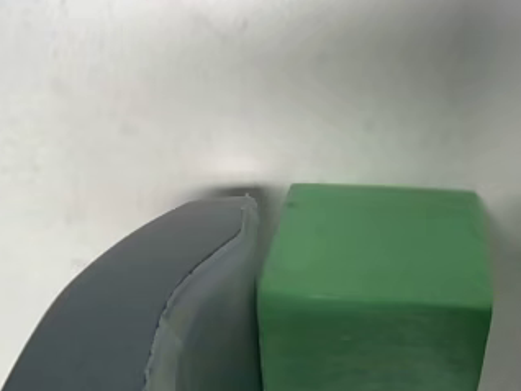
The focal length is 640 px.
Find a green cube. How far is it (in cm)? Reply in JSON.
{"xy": [376, 278], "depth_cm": 11.3}
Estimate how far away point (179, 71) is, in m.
0.134
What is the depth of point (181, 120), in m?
0.140
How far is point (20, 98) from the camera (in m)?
0.146
